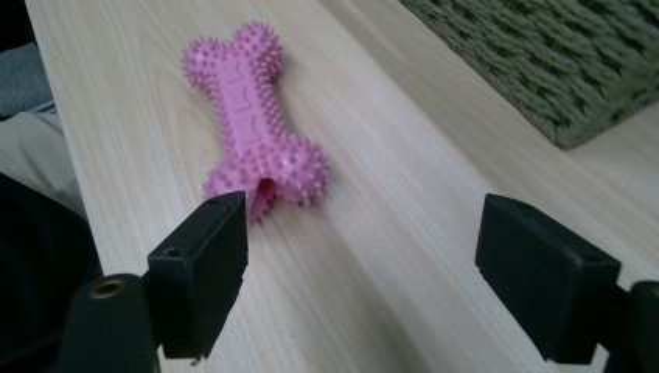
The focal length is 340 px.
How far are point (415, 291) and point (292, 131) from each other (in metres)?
0.106

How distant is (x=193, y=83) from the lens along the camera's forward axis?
0.193 m

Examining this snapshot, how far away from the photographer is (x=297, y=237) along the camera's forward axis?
0.536 feet

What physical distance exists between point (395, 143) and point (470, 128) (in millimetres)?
41

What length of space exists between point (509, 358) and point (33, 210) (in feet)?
1.130

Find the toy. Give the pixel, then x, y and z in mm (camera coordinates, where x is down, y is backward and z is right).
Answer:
[252, 117], at (-33, -162, -37)

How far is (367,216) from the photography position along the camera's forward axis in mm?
164

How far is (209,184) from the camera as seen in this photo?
149 millimetres

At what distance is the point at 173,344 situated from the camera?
0.066m

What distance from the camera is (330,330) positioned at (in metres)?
0.143

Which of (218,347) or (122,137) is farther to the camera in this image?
(122,137)

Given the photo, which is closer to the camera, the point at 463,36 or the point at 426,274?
the point at 426,274

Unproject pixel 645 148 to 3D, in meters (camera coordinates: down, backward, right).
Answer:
(-0.019, -0.164, 0.155)

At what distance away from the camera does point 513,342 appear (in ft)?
0.440

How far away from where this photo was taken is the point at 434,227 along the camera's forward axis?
0.158 meters

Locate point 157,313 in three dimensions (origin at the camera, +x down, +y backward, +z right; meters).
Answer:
(0.025, -0.065, -0.033)

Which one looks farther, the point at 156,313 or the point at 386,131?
the point at 386,131

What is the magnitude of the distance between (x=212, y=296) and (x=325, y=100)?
14.8 centimetres
